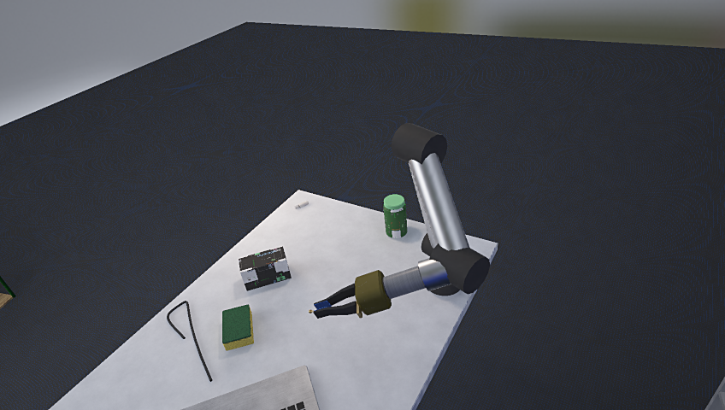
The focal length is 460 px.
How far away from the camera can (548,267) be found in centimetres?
217.5

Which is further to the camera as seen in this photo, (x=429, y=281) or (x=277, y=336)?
(x=277, y=336)

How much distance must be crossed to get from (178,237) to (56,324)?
0.72 m

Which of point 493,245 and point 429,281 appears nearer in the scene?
point 429,281

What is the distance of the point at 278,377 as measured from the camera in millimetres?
1034

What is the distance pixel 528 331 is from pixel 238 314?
1.26 meters

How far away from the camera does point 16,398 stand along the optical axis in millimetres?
1904

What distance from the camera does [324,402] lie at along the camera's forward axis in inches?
38.78

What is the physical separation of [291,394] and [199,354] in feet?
0.90

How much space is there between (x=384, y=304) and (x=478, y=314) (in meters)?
1.25

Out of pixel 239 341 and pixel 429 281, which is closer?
pixel 429 281

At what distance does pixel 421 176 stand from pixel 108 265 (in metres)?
2.28

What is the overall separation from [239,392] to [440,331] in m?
0.48

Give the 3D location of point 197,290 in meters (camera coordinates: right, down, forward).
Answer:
(-0.468, 0.243, 1.303)

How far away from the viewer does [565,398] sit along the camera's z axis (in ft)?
5.43

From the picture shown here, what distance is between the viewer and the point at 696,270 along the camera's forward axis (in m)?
2.07

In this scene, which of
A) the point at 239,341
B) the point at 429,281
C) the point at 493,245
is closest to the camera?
the point at 429,281

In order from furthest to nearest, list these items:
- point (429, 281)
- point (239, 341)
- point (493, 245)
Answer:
1. point (493, 245)
2. point (239, 341)
3. point (429, 281)

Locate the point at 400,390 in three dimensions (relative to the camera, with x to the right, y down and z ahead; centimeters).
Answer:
(8.2, 39.9, 98.9)

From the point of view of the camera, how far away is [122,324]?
2175 mm

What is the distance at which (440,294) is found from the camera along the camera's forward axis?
118.4 centimetres

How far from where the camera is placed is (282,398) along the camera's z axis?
3.250ft

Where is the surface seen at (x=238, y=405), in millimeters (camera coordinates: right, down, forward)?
(-265, 431, 989)
